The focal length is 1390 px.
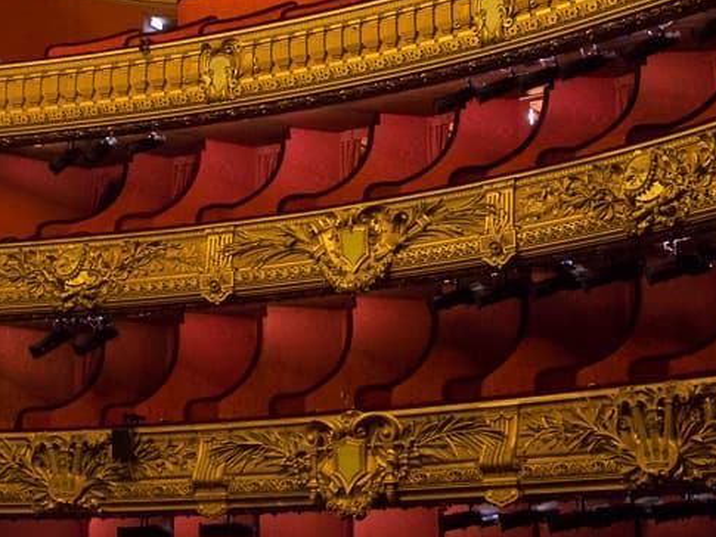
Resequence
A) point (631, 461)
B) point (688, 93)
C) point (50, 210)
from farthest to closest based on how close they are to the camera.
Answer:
point (50, 210) > point (688, 93) > point (631, 461)

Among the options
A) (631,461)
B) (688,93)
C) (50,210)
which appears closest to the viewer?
(631,461)

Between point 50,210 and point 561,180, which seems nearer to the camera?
point 561,180

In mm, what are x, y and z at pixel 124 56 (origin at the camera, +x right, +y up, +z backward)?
(-1945, 1767, -11545)

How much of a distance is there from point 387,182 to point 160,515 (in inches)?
120

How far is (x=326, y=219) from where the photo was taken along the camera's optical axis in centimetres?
1033

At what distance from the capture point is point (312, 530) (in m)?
10.9

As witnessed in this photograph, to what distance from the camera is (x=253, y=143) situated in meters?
12.1

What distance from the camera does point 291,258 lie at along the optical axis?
10435 mm

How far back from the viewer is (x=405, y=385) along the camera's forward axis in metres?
10.6

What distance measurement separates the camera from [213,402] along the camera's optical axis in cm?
1084

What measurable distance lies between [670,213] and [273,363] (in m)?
3.82

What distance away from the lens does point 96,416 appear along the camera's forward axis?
11784 millimetres

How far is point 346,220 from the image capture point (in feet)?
33.6

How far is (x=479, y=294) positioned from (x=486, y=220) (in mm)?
518

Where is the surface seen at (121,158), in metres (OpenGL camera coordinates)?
(-2.01, 0.94, -11.78)

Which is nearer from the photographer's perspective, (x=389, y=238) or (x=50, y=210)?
(x=389, y=238)

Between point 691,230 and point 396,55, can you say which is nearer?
point 691,230

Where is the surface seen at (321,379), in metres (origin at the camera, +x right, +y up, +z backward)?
(-0.29, -0.87, -10.90)

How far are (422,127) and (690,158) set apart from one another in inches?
126

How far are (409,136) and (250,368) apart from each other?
7.57ft

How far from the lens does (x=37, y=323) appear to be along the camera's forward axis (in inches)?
468

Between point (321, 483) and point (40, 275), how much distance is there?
3.08 metres
